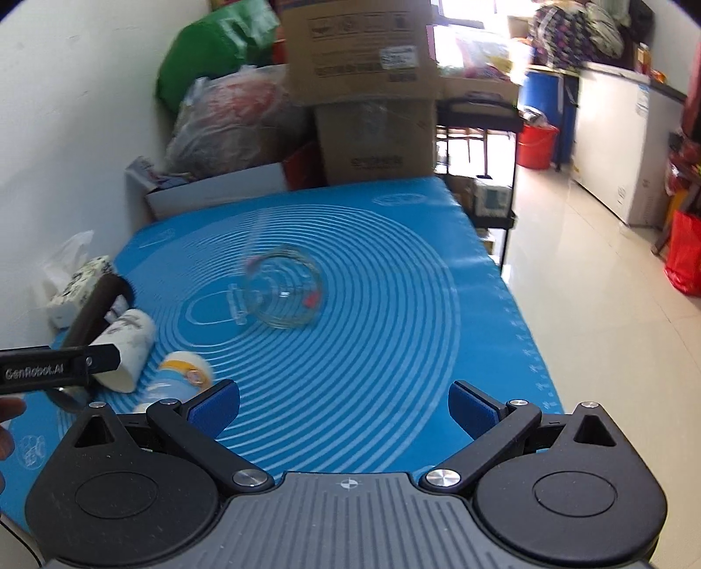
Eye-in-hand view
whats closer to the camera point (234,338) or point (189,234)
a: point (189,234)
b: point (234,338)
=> b
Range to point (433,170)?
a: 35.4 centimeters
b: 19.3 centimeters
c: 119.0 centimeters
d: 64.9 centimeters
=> d
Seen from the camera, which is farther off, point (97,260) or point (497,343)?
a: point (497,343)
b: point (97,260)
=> b
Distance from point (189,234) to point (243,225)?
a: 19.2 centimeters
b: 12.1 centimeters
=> b
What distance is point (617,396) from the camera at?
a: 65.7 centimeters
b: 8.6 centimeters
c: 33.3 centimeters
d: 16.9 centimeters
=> a
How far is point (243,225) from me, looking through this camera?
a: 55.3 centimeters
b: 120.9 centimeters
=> a
